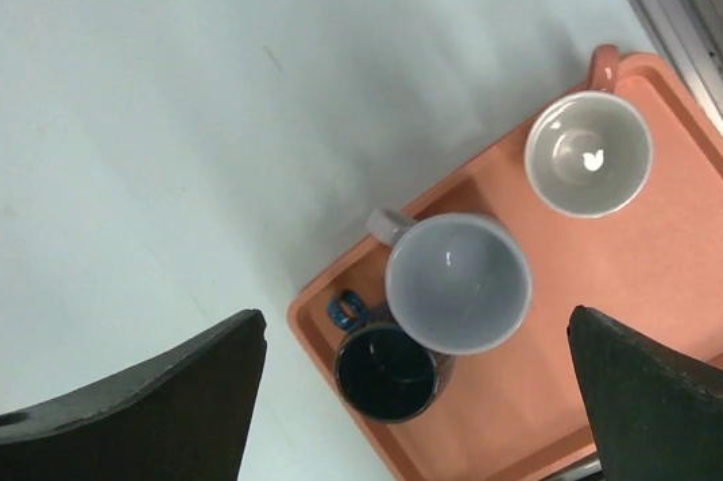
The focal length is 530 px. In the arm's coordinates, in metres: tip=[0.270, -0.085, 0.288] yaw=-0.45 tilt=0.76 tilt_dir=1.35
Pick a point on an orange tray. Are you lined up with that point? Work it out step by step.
Orange tray: pixel (684, 279)
Spot straight below the gripper: (480, 240)
Gap right in the image ≈ 0.138 m
Gap up in the image ≈ -0.035 m
Image right, in the arm's axes = (cos(yaw), sin(yaw)) = (cos(-0.45), sin(-0.45)) = (0.900, -0.435)
Image up, in the arm's axes = (-sin(yaw), cos(yaw)) = (0.435, 0.900)
Move = gap right × image right + gap up × image up = 0.138 × (0.900, -0.435) + (-0.035) × (0.435, 0.900) = (0.109, -0.092) m
New position = tip + move = (0.270, -0.085) + (0.109, -0.092) = (0.379, -0.177) m
Length of the move = √(0.109² + (-0.092)²) = 0.143 m
Lined up (within 0.02 m)? 0.143 ≥ 0.02, so no
